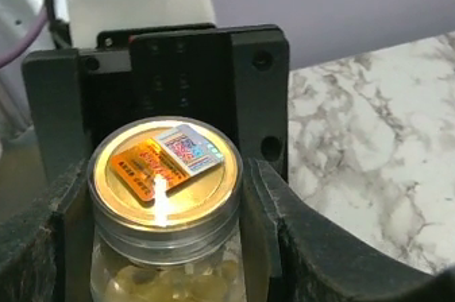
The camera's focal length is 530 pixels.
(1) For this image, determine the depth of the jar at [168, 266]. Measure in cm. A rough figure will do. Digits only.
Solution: 13
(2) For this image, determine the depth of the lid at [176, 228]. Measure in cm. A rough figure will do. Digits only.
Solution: 12
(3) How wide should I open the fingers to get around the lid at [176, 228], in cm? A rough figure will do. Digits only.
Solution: 3
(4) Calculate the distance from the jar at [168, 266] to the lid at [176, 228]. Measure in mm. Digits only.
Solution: 12
